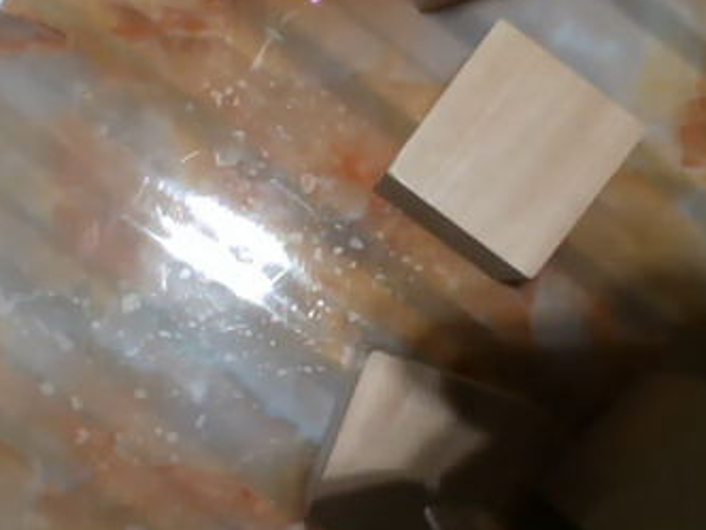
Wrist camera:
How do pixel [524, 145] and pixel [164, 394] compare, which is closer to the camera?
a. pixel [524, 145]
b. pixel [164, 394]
a
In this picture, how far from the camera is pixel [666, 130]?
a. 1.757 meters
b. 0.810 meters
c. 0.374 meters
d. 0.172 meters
c
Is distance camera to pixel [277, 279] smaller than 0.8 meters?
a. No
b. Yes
b
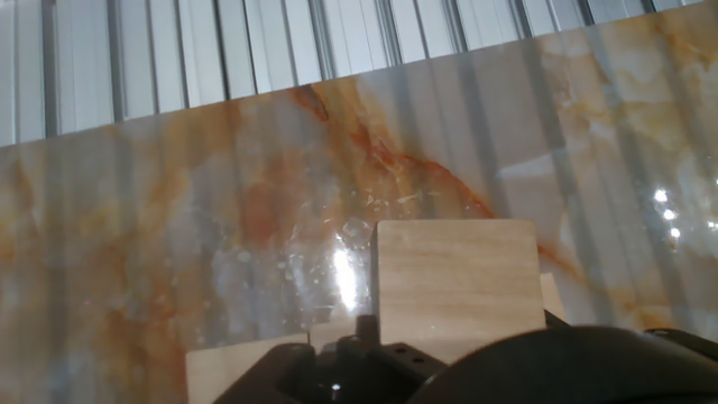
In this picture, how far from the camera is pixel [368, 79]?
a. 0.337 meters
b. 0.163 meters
a
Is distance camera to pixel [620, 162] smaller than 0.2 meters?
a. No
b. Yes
a
